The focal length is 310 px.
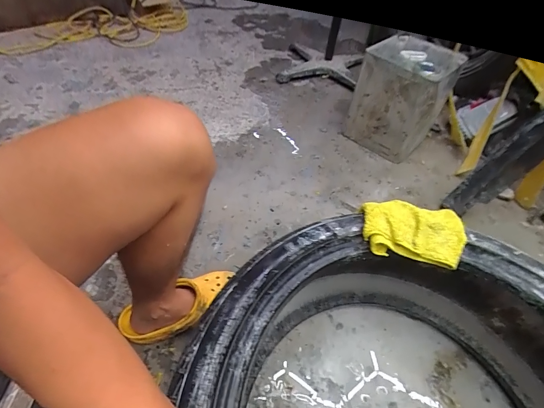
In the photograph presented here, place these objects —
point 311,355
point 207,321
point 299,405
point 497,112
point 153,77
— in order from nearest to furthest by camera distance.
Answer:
point 207,321, point 299,405, point 311,355, point 497,112, point 153,77

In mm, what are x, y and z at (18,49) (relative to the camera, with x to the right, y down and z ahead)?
(-1124, -688, 1411)

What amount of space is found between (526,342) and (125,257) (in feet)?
2.433

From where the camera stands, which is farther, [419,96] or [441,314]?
[419,96]

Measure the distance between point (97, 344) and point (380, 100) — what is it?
1018mm

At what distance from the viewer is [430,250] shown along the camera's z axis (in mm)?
503

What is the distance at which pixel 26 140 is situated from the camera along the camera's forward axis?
27.8 centimetres

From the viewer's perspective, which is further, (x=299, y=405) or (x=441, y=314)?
(x=441, y=314)

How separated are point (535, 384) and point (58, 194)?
2.787 ft

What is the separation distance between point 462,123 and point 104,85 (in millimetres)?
1355

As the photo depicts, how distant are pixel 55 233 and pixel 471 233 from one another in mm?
600

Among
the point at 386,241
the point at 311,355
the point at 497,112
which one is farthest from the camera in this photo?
the point at 497,112

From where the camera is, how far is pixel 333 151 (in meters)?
1.083

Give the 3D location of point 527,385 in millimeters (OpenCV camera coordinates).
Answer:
(493, 352, 602)

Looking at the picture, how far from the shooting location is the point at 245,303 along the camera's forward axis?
0.424 m

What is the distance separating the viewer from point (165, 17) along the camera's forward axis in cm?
162.7

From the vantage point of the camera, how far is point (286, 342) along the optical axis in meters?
0.641

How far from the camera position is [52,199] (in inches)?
11.43

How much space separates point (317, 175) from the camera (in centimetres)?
98.8

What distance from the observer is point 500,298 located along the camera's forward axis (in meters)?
0.616

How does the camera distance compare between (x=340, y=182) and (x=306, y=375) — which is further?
(x=340, y=182)

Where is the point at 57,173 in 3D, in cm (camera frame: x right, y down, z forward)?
(-19.2, -2.8, 28.4)

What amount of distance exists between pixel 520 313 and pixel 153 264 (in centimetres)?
67.4
